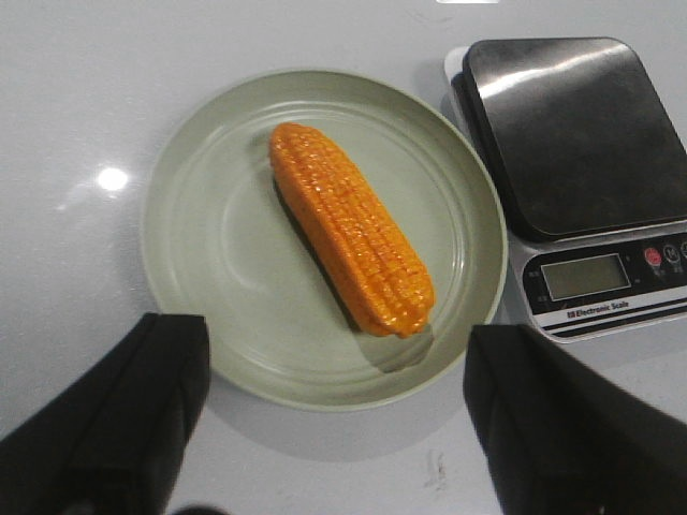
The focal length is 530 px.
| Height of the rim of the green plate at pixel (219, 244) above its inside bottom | 2.3 centimetres |
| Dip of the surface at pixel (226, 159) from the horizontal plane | 13 deg |
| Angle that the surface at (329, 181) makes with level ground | 5 deg |
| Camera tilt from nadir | 24 deg |
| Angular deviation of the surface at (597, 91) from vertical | 90 deg |
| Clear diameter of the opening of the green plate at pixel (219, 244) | 18.9 centimetres |
